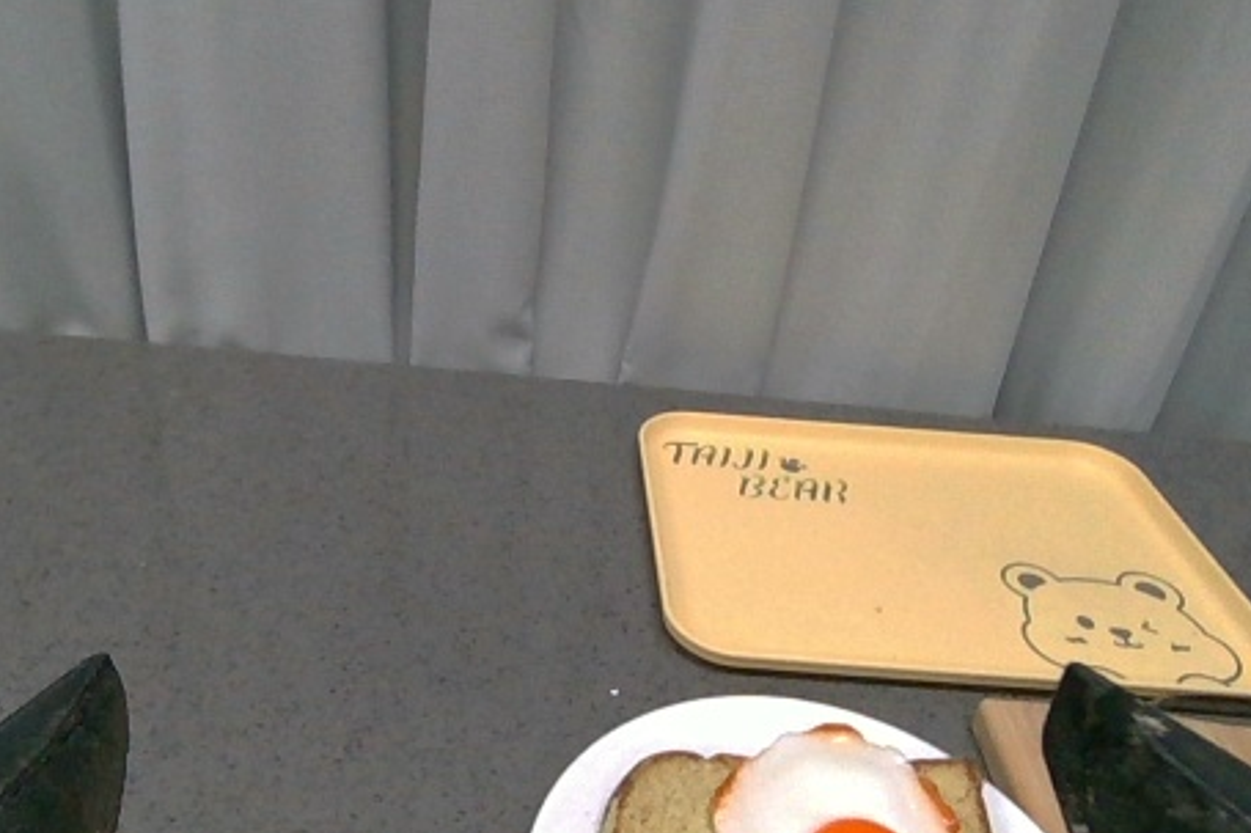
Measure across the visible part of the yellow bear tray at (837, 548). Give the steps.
Physical size: about 31.4 cm
Edges: (653, 534), (1229, 578)
Apparent size = sqrt((1229 - 653)^2 + (578 - 534)^2) = 578 px
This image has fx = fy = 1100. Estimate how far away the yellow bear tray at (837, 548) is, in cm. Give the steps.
Distance from the camera = focal length * physical size / apparent size = 1100 * 31.4 / 578 = 59.8 cm
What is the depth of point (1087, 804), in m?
0.09
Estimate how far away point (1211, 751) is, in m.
0.09
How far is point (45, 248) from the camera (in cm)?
74.0
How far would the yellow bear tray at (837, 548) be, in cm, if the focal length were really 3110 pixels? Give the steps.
Distance from the camera = focal length * physical size / apparent size = 3110 * 31.4 / 578 = 169.0 cm
